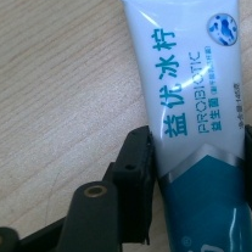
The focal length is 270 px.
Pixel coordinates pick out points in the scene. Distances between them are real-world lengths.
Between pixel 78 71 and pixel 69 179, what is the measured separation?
0.152ft

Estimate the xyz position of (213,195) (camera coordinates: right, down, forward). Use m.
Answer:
(0.026, 0.021, 0.076)

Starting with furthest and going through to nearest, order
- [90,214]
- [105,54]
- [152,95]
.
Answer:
[105,54]
[152,95]
[90,214]

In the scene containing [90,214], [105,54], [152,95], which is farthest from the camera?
[105,54]

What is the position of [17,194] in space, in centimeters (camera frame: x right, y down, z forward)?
(-4.7, 3.0, 12.5)

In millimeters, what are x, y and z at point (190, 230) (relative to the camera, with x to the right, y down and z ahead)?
(20, 32, 77)

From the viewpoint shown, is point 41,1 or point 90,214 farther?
point 41,1

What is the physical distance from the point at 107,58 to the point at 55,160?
0.160ft

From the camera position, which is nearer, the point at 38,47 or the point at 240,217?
the point at 240,217

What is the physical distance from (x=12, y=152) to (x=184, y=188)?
3.16 inches

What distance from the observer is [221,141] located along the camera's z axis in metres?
0.078

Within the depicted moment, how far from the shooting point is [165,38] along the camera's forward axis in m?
0.081

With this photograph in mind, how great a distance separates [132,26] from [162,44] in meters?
0.012

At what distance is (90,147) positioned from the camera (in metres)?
0.117

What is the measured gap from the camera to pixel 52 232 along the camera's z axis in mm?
68

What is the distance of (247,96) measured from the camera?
10.2 centimetres

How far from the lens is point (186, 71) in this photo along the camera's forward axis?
0.259 feet

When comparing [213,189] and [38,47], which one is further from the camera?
[38,47]

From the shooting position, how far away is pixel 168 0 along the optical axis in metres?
0.080

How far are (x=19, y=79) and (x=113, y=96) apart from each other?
4.1 cm

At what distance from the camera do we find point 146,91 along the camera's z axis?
85 millimetres

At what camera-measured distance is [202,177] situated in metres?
0.077
